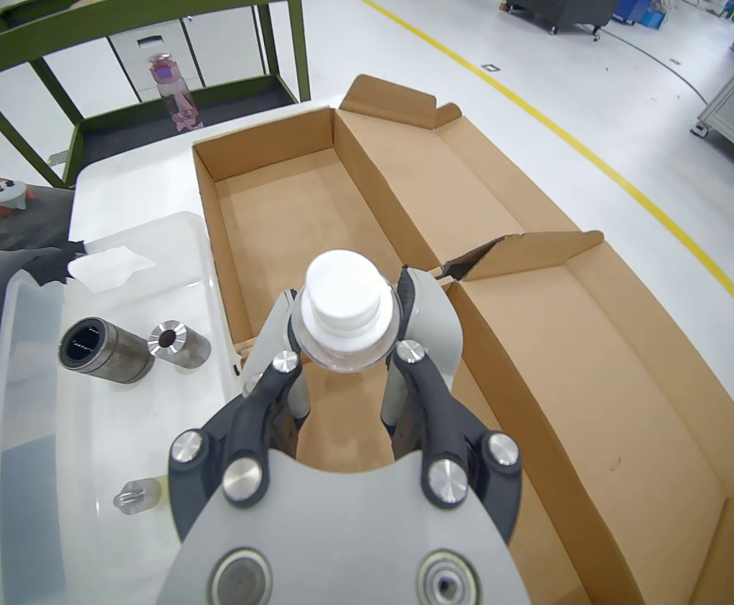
Which of the pink bottle located at (173, 93) and the metal collet-like cylinder located at (178, 344) is at the greater distance from the camera?
Answer: the pink bottle
Could you estimate how far the small metal pin located at (136, 495) is from the camera? I need it in cm.
Answer: 20.4 cm
Seen from the camera, which is farther off, pixel (247, 417) or the dark linear bearing located at (104, 346)?
Answer: the dark linear bearing located at (104, 346)
Does pixel (326, 26) lie beyond 500 cm of the camera?
Answer: no
Compared with pixel (577, 52), is pixel (516, 156) farther from the camera?
Answer: no
I'd like the distance from the camera to pixel (105, 547). I need it in cm.
Answer: 22.0 cm
Say how much deeper pixel (89, 52) sits than pixel (146, 295). I need it in cm.
Answer: 182.2 cm
